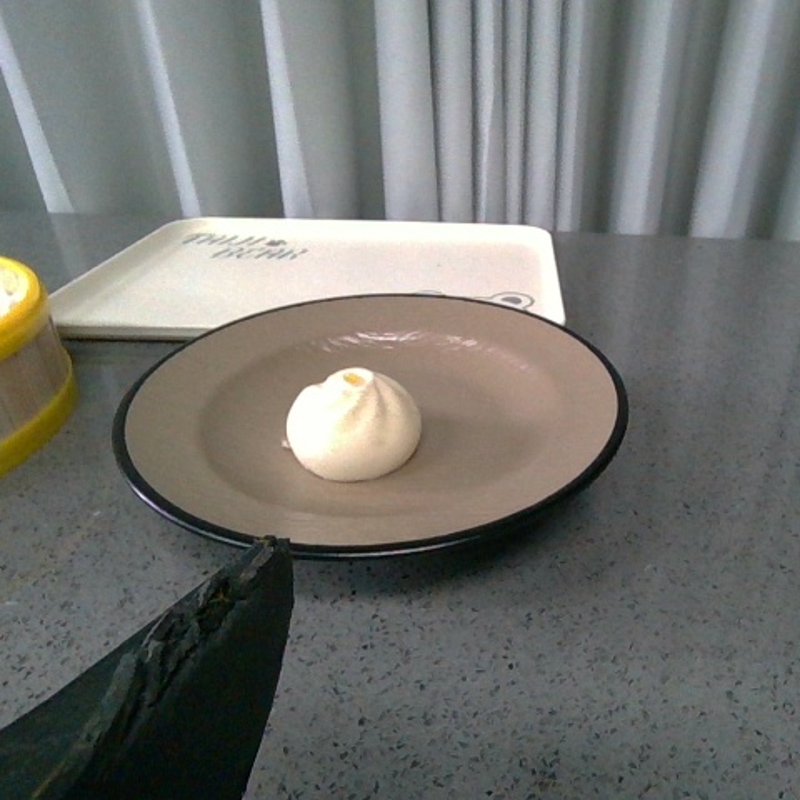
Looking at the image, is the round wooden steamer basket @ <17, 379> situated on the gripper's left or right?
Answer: left
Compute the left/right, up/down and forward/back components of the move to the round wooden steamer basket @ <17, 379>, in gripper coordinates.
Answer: 24.7 centimetres to the left, 8.2 centimetres down, 21.6 centimetres forward
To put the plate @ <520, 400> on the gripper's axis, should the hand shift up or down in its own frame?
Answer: down
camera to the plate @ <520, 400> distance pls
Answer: 34.0 centimetres
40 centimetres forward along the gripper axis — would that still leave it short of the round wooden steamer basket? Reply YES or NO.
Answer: NO
